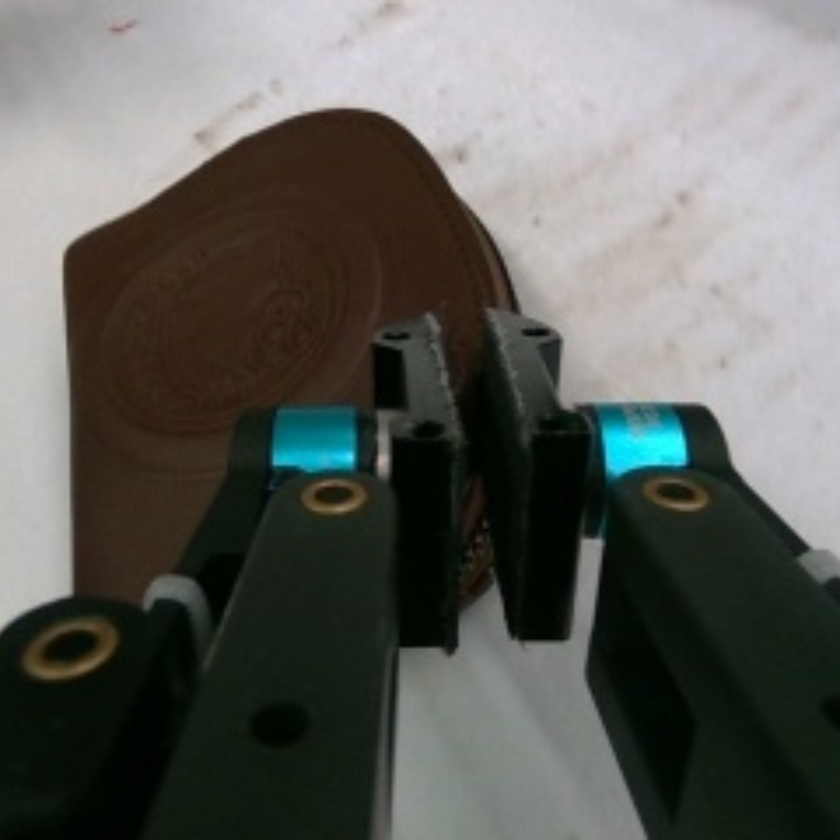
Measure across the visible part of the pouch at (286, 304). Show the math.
Real size: about 9.0 cm
Opposite edges: (72, 441), (455, 197)
Size in the image = sqrt((455 - 72)^2 + (441 - 197)^2) = 454 px
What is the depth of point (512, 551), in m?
0.09
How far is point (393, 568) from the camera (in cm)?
6.5
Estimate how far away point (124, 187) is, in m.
0.22
